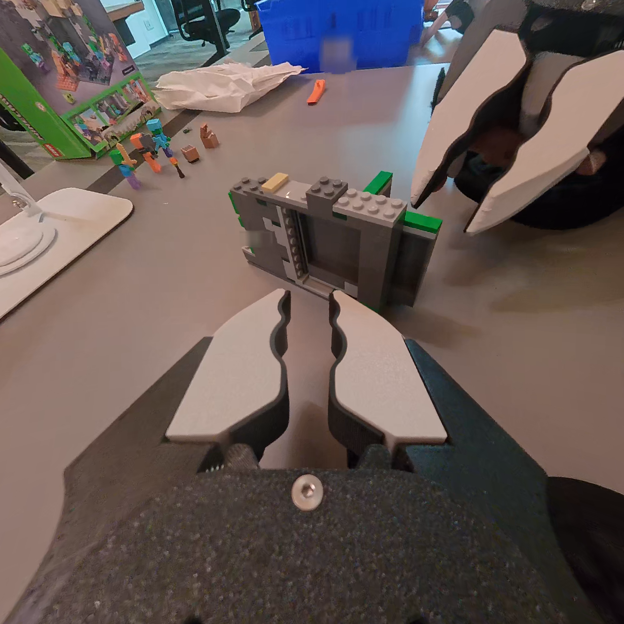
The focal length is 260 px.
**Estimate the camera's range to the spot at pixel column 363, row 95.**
42.2 cm.

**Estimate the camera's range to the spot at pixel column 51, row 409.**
18.3 cm.

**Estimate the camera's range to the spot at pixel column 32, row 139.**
265.3 cm.

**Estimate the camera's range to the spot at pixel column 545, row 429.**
13.9 cm.

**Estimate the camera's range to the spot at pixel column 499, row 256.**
20.7 cm.

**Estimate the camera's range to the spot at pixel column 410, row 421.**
6.7 cm.

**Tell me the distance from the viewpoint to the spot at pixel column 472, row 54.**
14.4 cm.

